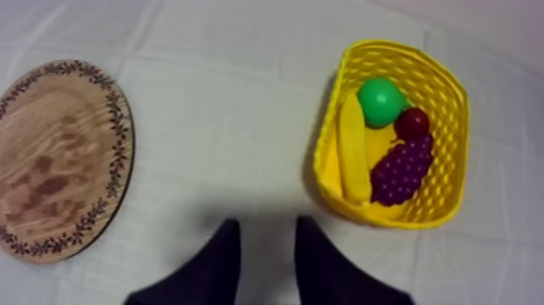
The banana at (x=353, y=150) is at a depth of 38.3 centimeters.
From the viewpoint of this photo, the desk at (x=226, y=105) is 42.1 centimeters away.
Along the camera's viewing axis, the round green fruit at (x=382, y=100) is 38.6 centimeters out.
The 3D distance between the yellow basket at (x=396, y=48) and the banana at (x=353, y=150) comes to 13.7 centimeters.
